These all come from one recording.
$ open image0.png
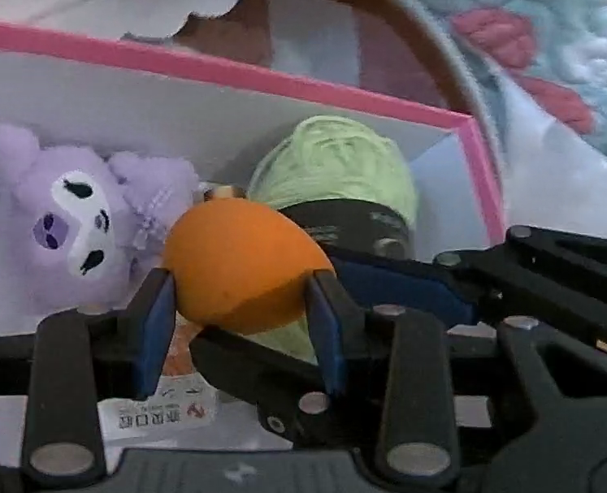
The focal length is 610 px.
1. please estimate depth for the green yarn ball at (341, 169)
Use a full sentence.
The camera sees the green yarn ball at (341, 169) at a depth of 0.25 m.
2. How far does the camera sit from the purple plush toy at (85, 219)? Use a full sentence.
The purple plush toy at (85, 219) is at a depth of 0.24 m.
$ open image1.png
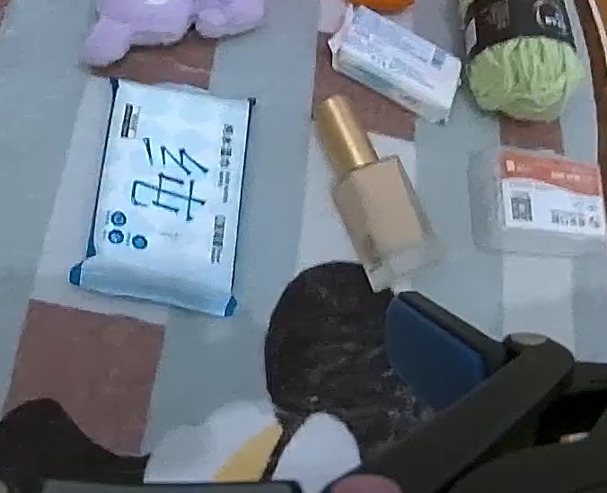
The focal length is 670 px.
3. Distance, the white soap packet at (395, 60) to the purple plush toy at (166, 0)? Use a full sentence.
Measured in 3D, the distance from the white soap packet at (395, 60) to the purple plush toy at (166, 0) is 0.14 m.
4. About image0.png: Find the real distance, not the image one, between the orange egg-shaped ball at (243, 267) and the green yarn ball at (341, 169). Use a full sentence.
As the crow flies, the orange egg-shaped ball at (243, 267) to the green yarn ball at (341, 169) is 0.12 m.
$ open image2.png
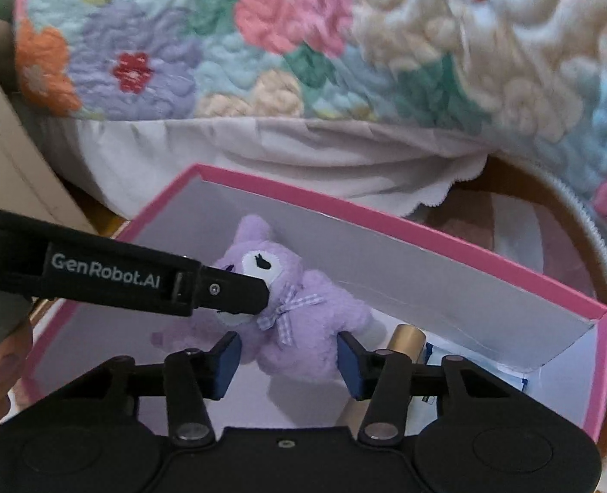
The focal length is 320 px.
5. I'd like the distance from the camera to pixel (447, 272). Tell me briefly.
Pixel (447, 272) sits 0.16 m from the camera.
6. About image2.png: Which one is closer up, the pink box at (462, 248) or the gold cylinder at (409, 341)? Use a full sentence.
Looking at the pink box at (462, 248) and the gold cylinder at (409, 341), what sits nearer the lens is the pink box.
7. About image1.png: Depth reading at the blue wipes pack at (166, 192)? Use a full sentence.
The depth at the blue wipes pack at (166, 192) is 0.35 m.
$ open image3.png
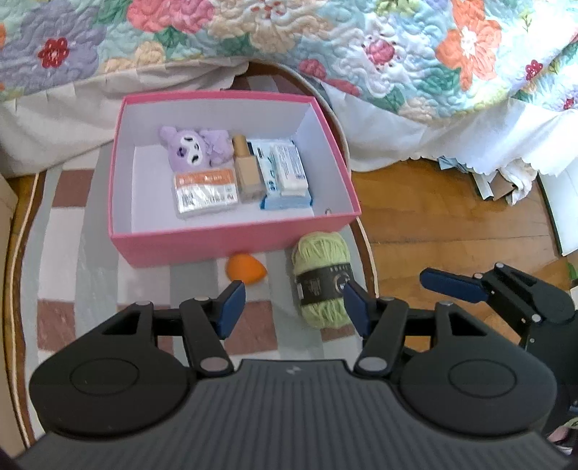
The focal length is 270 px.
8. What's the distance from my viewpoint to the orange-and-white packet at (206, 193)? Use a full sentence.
Looking through the camera, the orange-and-white packet at (206, 193) is about 0.33 m away.
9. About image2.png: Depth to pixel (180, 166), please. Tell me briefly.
Pixel (180, 166) has a depth from the camera of 0.30 m.
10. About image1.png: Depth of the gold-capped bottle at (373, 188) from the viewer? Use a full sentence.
The gold-capped bottle at (373, 188) lies at roughly 0.36 m from the camera.
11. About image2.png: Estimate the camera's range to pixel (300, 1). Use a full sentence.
Seen from the camera, pixel (300, 1) lies at a depth of 0.16 m.
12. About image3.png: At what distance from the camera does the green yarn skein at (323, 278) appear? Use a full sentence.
The green yarn skein at (323, 278) sits 0.31 m from the camera.
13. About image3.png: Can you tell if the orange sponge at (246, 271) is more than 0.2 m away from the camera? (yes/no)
Yes.
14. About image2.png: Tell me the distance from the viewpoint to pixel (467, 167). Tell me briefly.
The z-distance from the camera to pixel (467, 167) is 0.19 m.
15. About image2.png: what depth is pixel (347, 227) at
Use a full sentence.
The estimated depth of pixel (347, 227) from the camera is 0.18 m.
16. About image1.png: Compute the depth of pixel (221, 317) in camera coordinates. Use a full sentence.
From the look of it, pixel (221, 317) is 0.34 m from the camera.
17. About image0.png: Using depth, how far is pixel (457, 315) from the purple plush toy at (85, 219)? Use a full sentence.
Pixel (457, 315) and the purple plush toy at (85, 219) sit about 0.16 m from each other.
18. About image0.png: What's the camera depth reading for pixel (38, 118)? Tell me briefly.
The z-distance from the camera to pixel (38, 118) is 0.23 m.
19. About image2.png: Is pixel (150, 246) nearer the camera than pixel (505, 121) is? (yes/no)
No.
